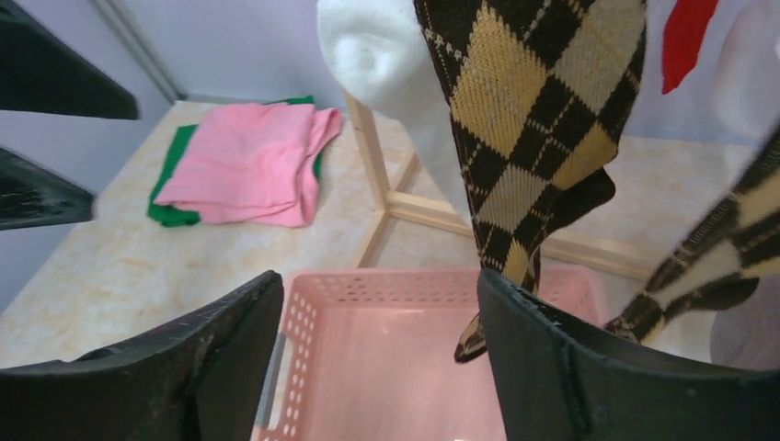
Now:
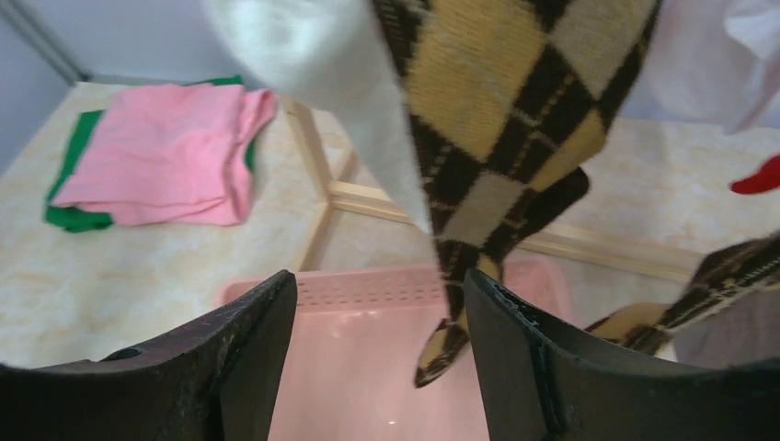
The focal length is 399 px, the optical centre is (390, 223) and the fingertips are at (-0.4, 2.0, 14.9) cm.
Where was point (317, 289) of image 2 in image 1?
[372, 285]
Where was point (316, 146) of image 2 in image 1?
[378, 159]
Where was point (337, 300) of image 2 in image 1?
[389, 298]
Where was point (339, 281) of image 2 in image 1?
[392, 279]
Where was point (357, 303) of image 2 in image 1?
[407, 302]
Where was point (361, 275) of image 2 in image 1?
[412, 274]
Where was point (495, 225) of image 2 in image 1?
[523, 214]
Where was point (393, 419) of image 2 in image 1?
[433, 412]
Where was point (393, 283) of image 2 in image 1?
[440, 284]
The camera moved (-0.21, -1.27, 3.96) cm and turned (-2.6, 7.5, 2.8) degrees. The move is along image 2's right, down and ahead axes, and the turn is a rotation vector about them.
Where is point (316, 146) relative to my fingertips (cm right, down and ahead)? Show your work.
Match in image 1: (378, 159)
Lens distortion: small
With the camera's turn undone = (378, 159) rotated by (2.6, -7.5, -2.8) degrees = (321, 141)
Disparity in x = 321 − 316 = 5 px, too small to triangulate
Depth by eye ≈ 38.7 cm
Right of the camera = (x − centre x) × depth / focal length = (316 − 390) × 38.7 / 399 = -7.2 cm
Down from the camera = (y − centre y) × depth / focal length = (146 − 223) × 38.7 / 399 = -7.5 cm
Offset = (right, down, depth) − fingertips = (-7.2, -7.5, 38.7) − (-0.4, 2.0, 14.9) = (-6.8, -9.5, 23.8) cm
Would closing now pinch that exact spot? no
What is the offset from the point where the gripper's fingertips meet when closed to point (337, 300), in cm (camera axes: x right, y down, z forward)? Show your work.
Match in image 1: (389, 298)
Lens distortion: small
With the camera's turn undone = (389, 298) rotated by (2.6, -7.5, -2.8) degrees = (340, 281)
Disparity in y = 281 − 300 = -19 px
Pixels from centre = 281 − 223 = 58 px
Depth = (focal length × move down − pixels from centre × move ahead) / disparity = (399 × (-1.27) − 58 × 3.96) / (-19) = (-506.73 − 229.68) / (-19) = -736.41 / (-19) = 38.8 cm
Right of the camera = (x − centre x) × depth / focal length = (337 − 390) × 38.8 / 399 = -5.2 cm
Down from the camera = (y − centre y) × depth / focal length = (300 − 223) × 38.8 / 399 = 7.5 cm
Offset = (right, down, depth) − fingertips = (-5.2, 7.5, 38.8) − (-0.4, 2.0, 14.9) = (-4.8, 5.5, 23.9) cm
Would closing now pinch that exact spot? no
